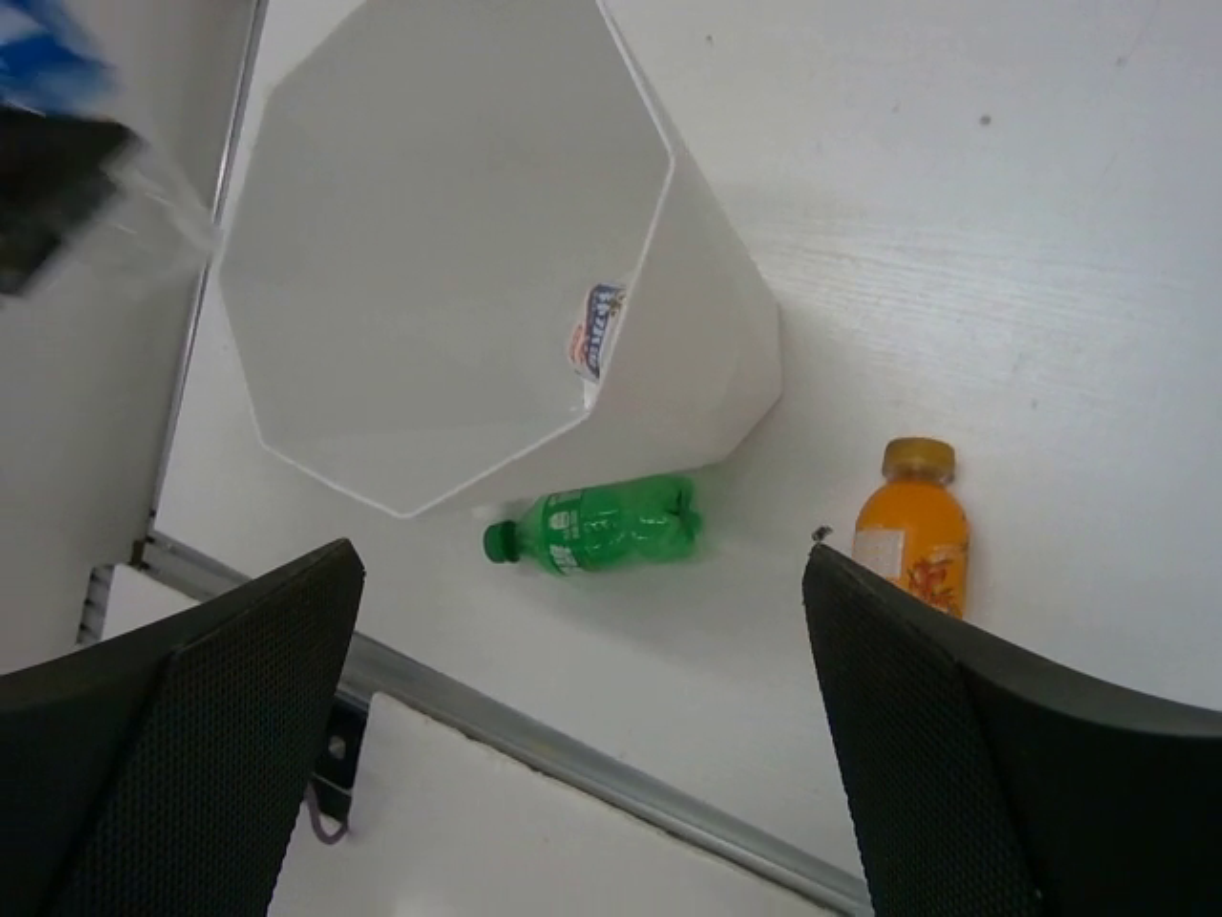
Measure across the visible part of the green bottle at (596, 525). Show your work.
Real size: about 16.3 cm
Opposite edges: (484, 539), (699, 514)
Apparent size = sqrt((699 - 484)^2 + (539 - 514)^2) = 216 px
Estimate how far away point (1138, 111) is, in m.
0.421
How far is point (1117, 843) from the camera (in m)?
0.059
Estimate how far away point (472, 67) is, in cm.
34.5
